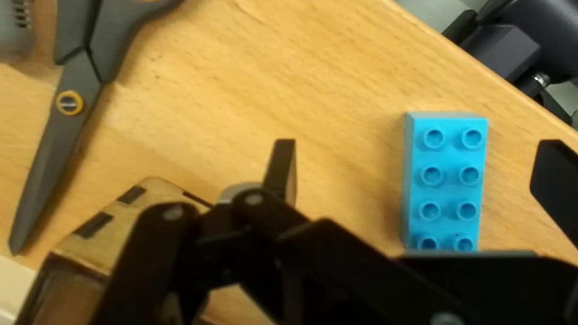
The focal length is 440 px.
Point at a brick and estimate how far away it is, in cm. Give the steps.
Position in the image: (448, 182)
Edges: (403, 180), (483, 183)
Size in pixels = √((483 − 403)² + (183 − 180)²) = 80 px
True size ≈ 3.7 cm
Distance from the camera = focal length × true size ÷ size in pixels = 440 × 3.7 ÷ 80 = 20.4 cm
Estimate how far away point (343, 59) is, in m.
0.20
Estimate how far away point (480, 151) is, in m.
0.20
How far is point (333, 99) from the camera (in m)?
0.20
